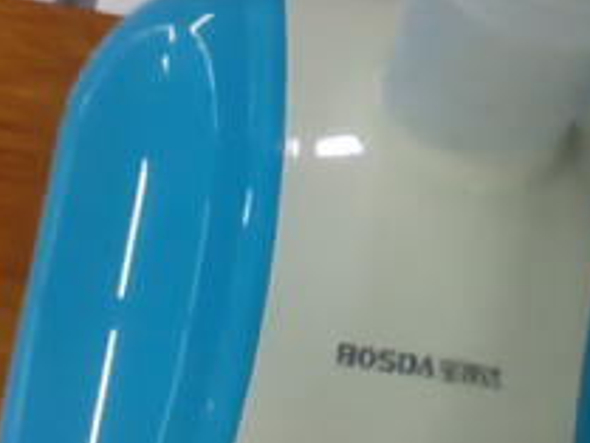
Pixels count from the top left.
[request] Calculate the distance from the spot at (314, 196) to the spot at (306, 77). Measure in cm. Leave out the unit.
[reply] 2.5
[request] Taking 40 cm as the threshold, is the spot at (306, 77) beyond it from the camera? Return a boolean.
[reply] false
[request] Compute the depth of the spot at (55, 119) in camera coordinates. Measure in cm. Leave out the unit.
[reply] 29.4
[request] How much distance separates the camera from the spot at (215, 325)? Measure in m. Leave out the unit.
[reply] 0.257
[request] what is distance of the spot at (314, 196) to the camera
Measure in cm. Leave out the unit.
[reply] 25.8
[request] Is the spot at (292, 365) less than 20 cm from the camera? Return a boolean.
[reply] false
